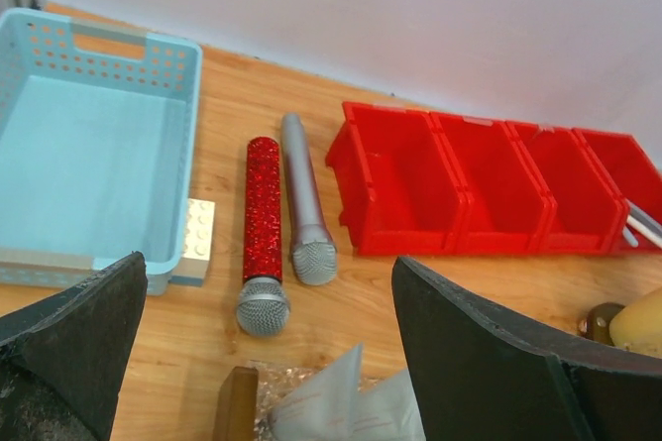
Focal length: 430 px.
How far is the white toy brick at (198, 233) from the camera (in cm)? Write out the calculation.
Physical size ≈ 8.3 cm
Edge pixels: (186, 285), (206, 201)
Apparent size = √((206 - 186)² + (285 - 201)²) = 86 px
Distance = focal length × physical size / apparent size = 430 × 8.3 / 86 = 41.5 cm
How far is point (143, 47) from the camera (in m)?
0.487
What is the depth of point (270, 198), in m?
0.457
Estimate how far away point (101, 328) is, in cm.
10.9
